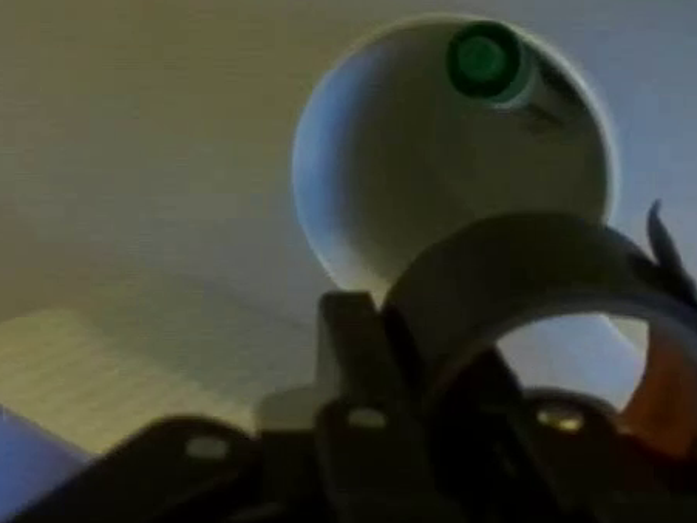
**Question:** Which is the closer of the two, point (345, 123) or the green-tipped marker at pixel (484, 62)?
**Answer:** Going with the green-tipped marker at pixel (484, 62).

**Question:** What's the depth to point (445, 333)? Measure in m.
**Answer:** The depth is 0.155m.

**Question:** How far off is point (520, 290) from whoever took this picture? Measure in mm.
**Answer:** Close to 153mm.

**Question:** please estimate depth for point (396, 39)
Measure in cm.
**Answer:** Estimated at 28.6cm.

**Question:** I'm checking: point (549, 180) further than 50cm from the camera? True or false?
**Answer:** False

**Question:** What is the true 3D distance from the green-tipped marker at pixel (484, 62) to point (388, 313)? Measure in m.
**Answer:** Somewhere around 0.105m.

